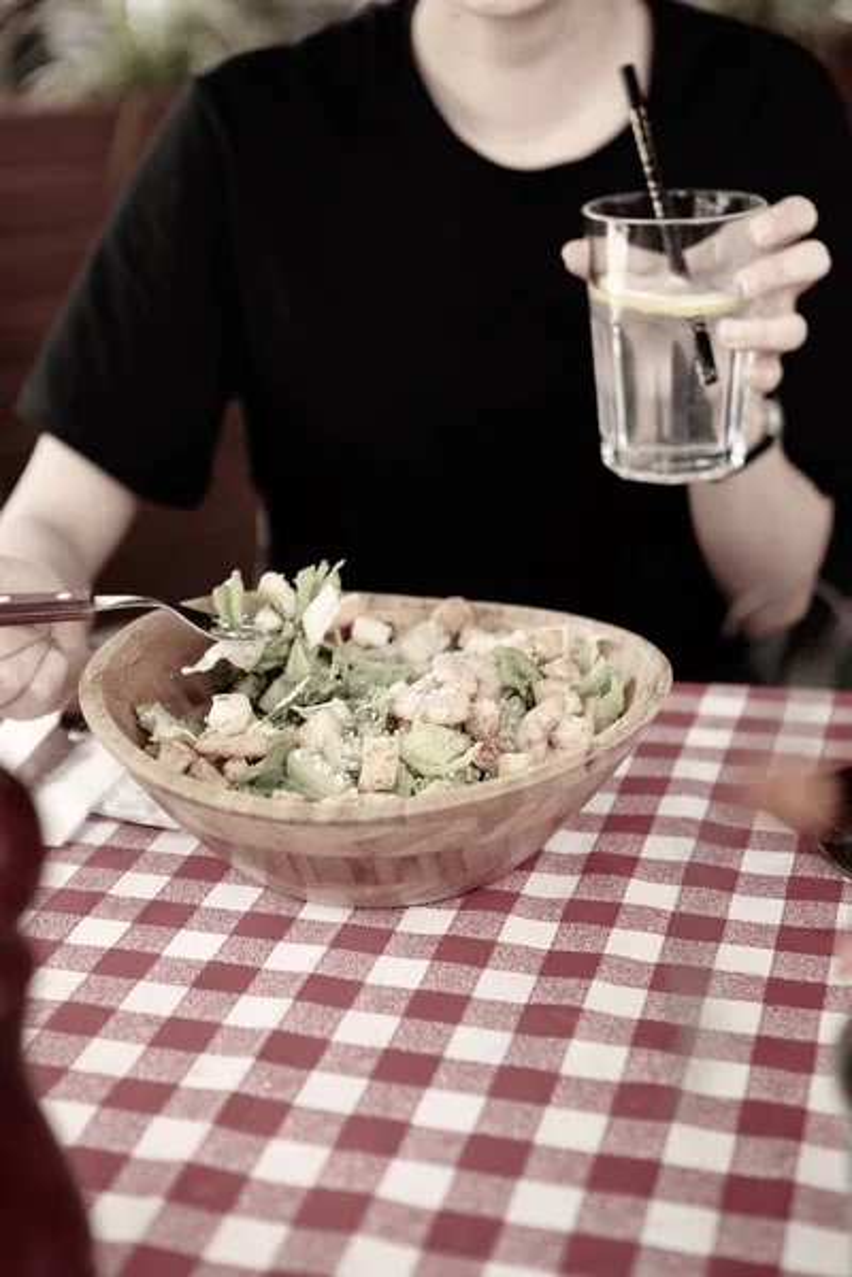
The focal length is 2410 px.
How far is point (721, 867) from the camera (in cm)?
95.1
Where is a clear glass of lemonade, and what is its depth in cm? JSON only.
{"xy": [669, 333], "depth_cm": 108.3}
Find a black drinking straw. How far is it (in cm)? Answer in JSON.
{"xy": [665, 211], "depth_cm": 107.8}
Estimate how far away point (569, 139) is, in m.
1.27
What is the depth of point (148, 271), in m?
1.28
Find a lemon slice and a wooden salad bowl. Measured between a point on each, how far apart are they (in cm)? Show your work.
Lemon slice: pixel (663, 299), depth ≈ 105.9 cm
Wooden salad bowl: pixel (363, 833), depth ≈ 86.0 cm
Gap across the image ≈ 25.3 cm
Depth gap = 105.9 - 86.0 = 19.9 cm
Total distance = √(gap across the image² + depth gap²) = √(25.3² + 19.9²) = 32.2 cm
